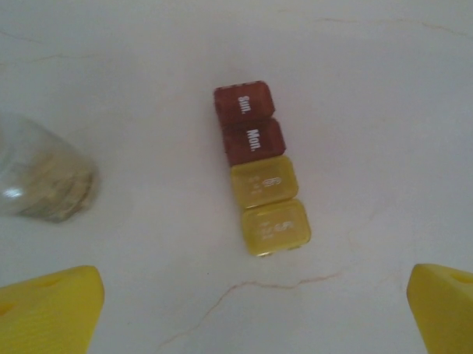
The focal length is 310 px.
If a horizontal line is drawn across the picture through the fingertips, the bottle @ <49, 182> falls above it.
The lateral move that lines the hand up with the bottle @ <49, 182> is 10.5 centimeters to the left.
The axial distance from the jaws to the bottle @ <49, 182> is 6.7 centimeters.
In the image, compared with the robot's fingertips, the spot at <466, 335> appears lower.
